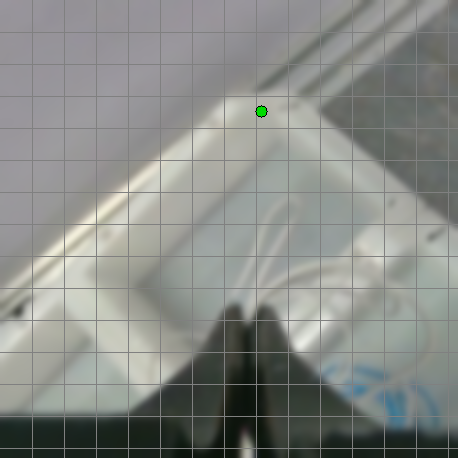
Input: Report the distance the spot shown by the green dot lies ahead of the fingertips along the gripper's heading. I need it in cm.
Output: Approx. 20.0 centimetres.
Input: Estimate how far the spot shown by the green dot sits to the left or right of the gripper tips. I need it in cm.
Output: 0.6 centimetres right.
